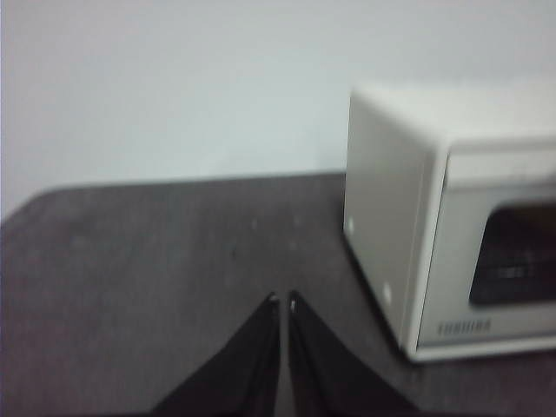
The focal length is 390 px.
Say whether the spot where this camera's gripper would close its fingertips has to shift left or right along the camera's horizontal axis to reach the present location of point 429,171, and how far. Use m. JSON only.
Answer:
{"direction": "right", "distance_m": 0.088}

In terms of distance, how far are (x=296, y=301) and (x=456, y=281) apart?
204mm

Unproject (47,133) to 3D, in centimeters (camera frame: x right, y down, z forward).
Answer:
(-40.8, -13.0, 68.2)

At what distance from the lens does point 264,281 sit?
44.9 centimetres

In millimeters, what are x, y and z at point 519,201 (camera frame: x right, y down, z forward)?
(146, -4, 248)

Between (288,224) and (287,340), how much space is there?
46.5 cm

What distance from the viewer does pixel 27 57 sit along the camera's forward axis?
2.052ft

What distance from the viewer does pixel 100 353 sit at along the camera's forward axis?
357 mm

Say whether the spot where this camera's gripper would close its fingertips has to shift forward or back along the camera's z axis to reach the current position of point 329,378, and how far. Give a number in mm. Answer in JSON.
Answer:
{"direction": "back", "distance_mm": 59}

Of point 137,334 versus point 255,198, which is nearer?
point 137,334

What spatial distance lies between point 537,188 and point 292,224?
0.359 meters

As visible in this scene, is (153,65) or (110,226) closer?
(110,226)

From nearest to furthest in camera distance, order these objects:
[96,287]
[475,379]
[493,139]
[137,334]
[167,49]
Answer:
[493,139] → [475,379] → [137,334] → [96,287] → [167,49]

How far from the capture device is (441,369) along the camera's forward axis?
328 mm

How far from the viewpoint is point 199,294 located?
1.410 ft

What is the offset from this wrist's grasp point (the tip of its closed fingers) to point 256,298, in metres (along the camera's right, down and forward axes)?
(-0.030, 0.069, 0.289)

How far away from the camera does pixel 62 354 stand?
0.357 m

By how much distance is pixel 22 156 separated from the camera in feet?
2.287

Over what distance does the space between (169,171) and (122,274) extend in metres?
0.305

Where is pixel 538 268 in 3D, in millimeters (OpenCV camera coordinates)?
(179, 42, 280)

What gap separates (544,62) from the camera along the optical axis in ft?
2.274

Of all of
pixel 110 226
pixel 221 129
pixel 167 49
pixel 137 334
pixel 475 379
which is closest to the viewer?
pixel 475 379

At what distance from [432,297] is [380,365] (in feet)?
0.300

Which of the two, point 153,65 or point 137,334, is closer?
point 137,334

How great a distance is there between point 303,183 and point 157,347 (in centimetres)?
41.7

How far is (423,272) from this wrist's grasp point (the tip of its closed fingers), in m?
0.166

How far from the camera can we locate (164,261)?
0.492 m
